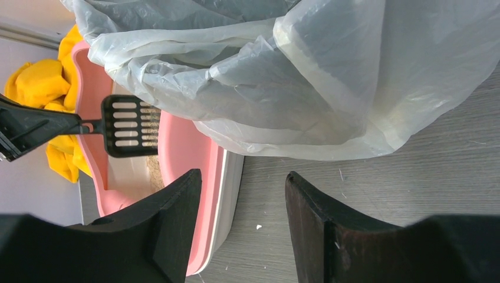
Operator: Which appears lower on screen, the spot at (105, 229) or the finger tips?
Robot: The spot at (105, 229).
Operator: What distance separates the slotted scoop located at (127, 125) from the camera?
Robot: 41.0 centimetres.
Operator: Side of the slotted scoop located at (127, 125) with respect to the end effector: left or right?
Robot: Left.
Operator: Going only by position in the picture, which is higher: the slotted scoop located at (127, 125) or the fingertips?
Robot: The slotted scoop located at (127, 125).
